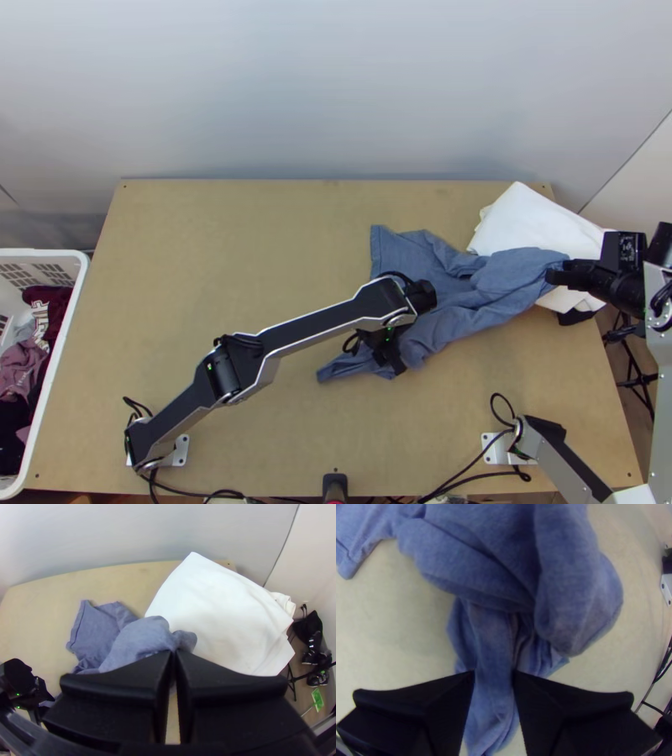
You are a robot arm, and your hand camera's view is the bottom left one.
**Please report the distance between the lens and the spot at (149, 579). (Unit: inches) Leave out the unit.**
19.1

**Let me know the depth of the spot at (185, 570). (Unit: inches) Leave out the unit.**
13.6

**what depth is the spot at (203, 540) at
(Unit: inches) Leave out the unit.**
19.9

